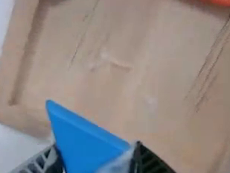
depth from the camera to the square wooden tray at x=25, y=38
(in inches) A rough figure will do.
5 in
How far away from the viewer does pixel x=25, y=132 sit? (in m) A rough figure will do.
0.15 m
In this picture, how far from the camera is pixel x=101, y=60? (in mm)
144 mm
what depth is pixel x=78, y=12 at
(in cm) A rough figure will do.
14 cm
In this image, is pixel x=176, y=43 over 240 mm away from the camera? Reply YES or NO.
NO
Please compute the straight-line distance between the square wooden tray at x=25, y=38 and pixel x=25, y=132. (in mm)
45 mm
